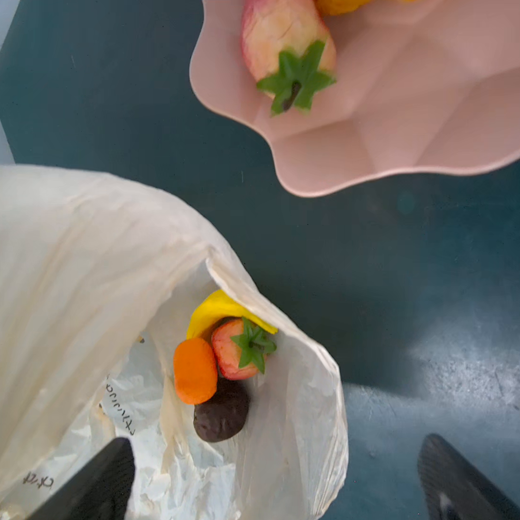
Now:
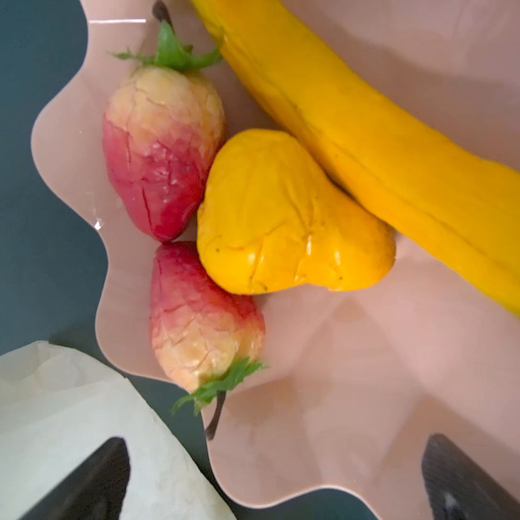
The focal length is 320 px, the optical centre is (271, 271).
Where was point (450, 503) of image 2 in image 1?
on the gripper
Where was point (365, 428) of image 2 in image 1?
[423, 123]
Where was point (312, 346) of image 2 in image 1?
[376, 86]
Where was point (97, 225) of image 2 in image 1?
out of view
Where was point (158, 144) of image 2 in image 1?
out of view
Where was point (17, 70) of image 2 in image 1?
out of view
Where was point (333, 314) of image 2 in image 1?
[400, 52]
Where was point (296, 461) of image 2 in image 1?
[353, 162]
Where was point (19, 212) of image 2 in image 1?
[110, 59]
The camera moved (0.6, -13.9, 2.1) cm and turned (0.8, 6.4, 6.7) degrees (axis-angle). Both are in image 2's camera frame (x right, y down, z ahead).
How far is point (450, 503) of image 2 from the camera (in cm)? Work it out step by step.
In image 1: it moves with the camera, so can't triangulate
Depth by eye ≈ 7.9 cm
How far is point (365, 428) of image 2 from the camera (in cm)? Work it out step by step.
In image 1: (423, 123)
Lens distortion: small, but non-square pixels can throw off triangulation
Depth by eye ≈ 14.4 cm
